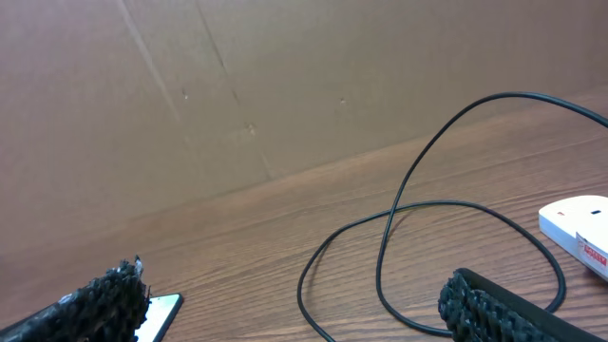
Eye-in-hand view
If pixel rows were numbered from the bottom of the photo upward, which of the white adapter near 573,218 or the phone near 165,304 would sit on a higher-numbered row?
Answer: The white adapter
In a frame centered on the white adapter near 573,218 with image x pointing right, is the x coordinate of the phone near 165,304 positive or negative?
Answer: Negative
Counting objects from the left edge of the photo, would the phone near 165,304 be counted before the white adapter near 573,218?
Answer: Yes
